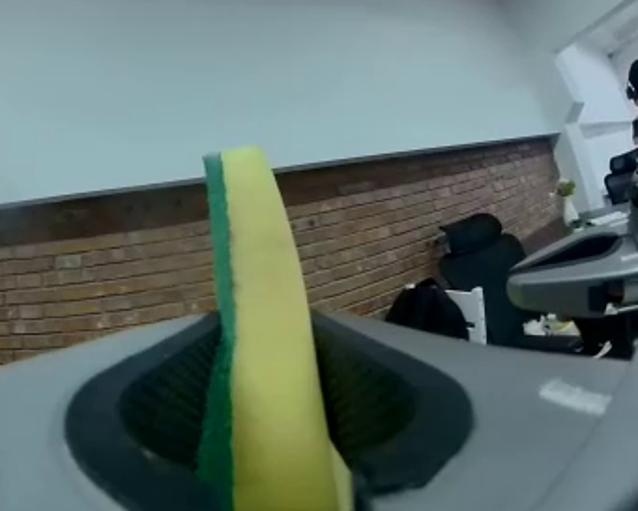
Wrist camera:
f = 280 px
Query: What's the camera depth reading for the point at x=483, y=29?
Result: 67.5 inches.
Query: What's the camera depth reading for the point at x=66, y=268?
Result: 31.6 inches.
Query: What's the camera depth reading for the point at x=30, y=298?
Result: 29.3 inches.
